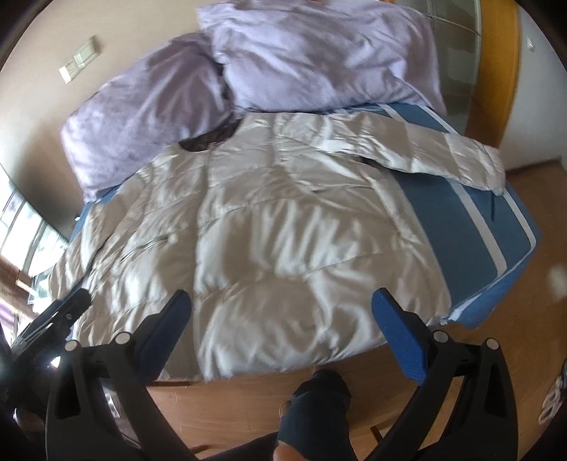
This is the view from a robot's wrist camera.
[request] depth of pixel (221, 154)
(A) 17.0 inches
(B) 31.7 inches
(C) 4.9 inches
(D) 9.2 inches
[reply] A
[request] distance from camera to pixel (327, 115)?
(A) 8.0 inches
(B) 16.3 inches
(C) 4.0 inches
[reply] B
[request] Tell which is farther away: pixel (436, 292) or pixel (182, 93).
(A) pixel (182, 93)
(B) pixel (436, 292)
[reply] A
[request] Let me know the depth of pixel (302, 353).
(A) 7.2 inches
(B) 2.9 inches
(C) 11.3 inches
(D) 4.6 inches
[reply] A
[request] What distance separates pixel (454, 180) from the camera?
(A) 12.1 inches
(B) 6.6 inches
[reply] A
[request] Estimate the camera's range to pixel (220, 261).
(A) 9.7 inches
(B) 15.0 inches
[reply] A
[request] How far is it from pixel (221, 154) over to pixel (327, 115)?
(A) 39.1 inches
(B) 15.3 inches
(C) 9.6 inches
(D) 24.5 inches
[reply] C
